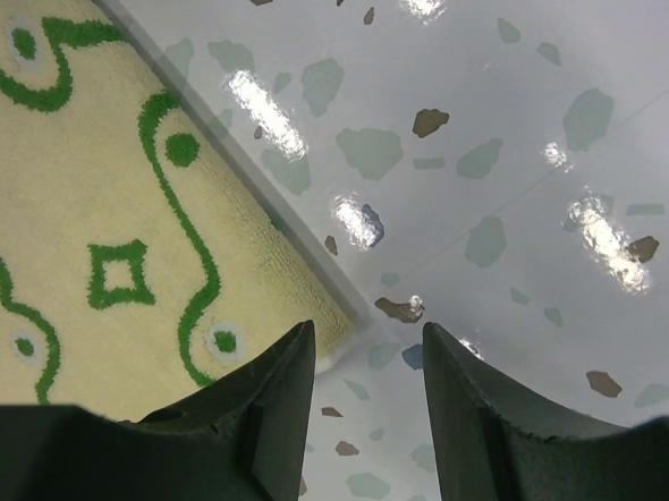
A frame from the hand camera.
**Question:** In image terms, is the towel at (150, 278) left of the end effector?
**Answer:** Yes

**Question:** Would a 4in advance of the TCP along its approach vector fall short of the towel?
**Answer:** No

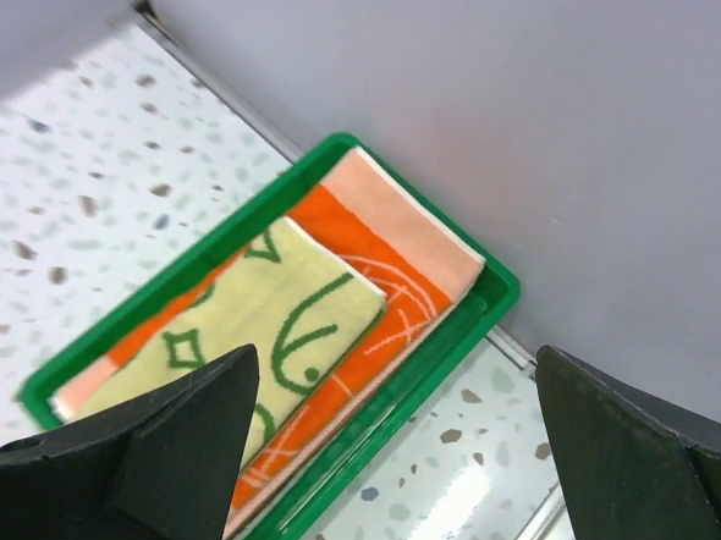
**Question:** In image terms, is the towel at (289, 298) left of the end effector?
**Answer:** Yes

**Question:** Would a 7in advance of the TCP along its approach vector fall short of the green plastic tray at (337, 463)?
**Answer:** No

